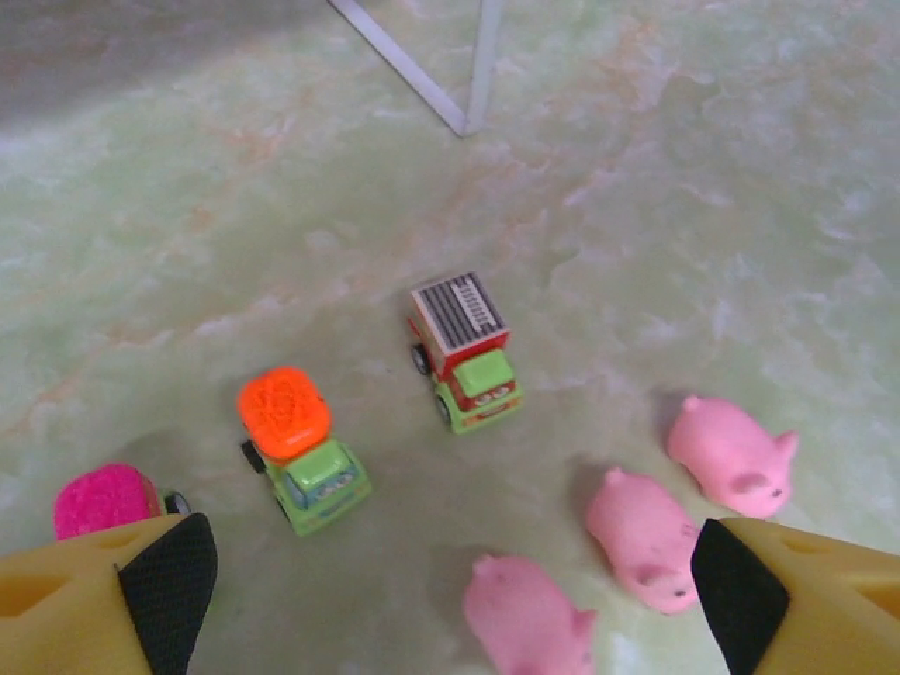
Sweeping your eyes across this photo in one direction, from which side, right or left, should you start so that the orange-topped truck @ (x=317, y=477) is seen before the pink pig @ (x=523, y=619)? Answer: left
Which side of the pink pig is the inner side, facing the orange-topped truck, in the image, right or left? Answer: left
If a waterline drawn on the image rose steadily from its bottom edge, which of the orange-topped truck or the pink pig would it reach first? Answer: the pink pig
